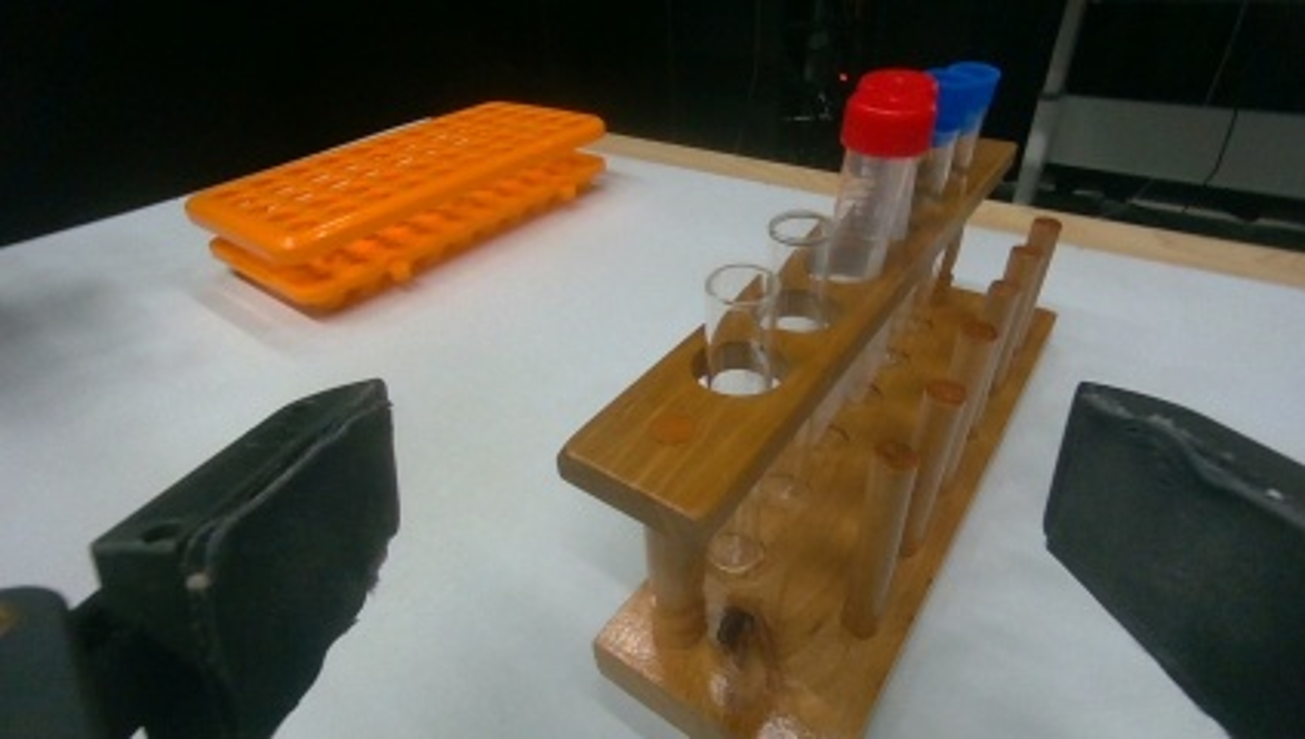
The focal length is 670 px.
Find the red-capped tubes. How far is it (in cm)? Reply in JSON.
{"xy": [891, 118], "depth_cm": 15.4}
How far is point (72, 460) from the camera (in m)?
0.275
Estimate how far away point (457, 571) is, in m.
0.218
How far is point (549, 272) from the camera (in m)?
0.386
